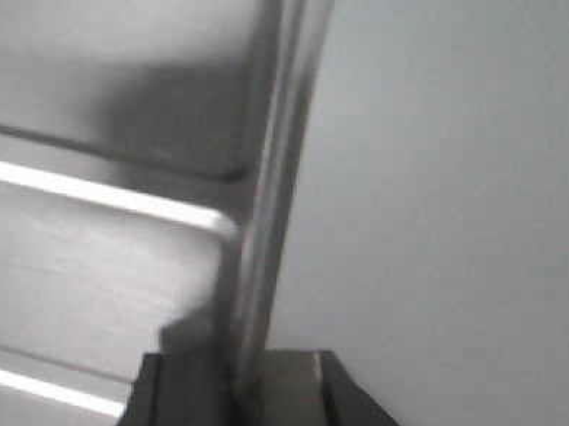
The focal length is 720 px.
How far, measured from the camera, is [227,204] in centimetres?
12.1

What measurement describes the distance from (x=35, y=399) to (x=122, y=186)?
0.165 ft

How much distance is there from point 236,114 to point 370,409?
0.051 metres

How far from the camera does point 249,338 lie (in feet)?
0.366

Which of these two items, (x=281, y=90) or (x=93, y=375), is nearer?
(x=281, y=90)

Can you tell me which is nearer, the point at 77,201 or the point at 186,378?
the point at 186,378

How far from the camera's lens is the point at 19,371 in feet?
0.455

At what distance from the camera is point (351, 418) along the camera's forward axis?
0.090 meters

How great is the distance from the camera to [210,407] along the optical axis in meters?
0.092

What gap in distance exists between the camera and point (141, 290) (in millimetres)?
128

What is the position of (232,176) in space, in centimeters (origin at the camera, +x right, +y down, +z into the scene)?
(-0.9, -0.6, 12.0)

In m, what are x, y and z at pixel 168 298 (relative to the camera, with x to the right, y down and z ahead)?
(-0.021, 0.015, 0.128)

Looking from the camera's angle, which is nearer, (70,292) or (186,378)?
(186,378)

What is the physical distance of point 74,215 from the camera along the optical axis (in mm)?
124

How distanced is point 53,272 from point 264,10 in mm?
61

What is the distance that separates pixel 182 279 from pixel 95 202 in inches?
0.80

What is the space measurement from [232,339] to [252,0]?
0.054 m

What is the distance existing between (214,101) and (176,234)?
0.024 m

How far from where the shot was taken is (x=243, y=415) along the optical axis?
0.101 metres

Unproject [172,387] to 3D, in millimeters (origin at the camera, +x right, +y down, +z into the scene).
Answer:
(-15, 24, 97)

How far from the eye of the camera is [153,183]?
0.120 meters
